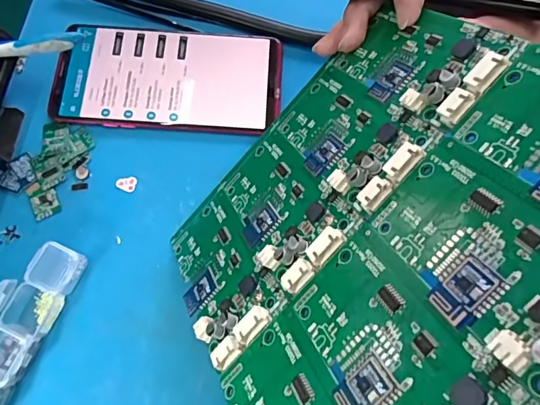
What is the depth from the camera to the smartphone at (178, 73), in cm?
32.2
